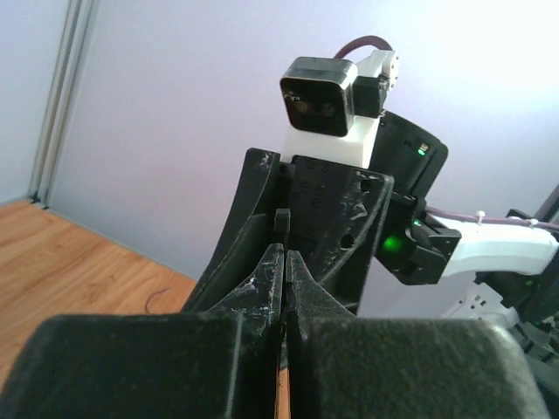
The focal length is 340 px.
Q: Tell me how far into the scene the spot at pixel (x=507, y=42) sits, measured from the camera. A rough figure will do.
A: 61cm
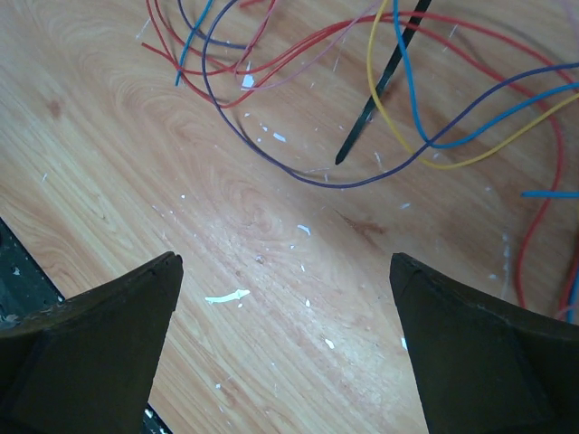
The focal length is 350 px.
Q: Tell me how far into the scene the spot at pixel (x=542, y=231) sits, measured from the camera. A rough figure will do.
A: 17cm
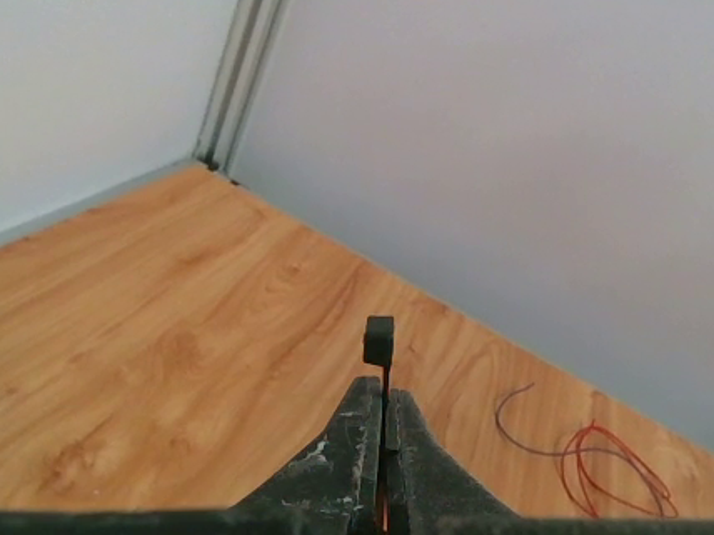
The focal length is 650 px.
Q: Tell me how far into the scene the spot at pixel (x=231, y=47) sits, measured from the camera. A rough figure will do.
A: 66cm
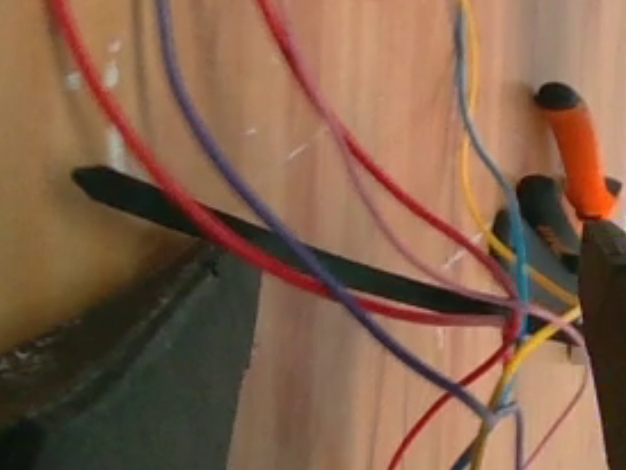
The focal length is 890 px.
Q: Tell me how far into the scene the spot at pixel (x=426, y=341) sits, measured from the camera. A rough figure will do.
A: 25cm
